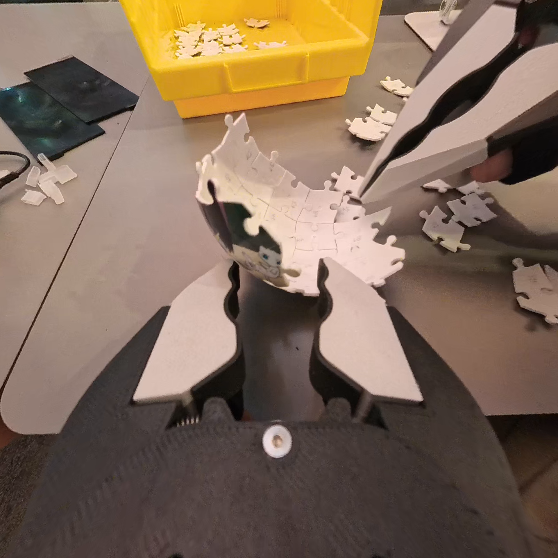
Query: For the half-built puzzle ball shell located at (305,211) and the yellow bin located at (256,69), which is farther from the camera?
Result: the yellow bin
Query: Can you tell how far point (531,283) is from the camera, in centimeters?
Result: 15.3 cm
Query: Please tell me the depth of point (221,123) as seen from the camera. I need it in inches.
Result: 9.8 in
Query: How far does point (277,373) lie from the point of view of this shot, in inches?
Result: 5.2 in
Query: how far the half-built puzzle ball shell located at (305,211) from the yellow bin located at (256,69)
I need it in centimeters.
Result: 15.4 cm
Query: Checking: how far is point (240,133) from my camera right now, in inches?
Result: 5.4 in
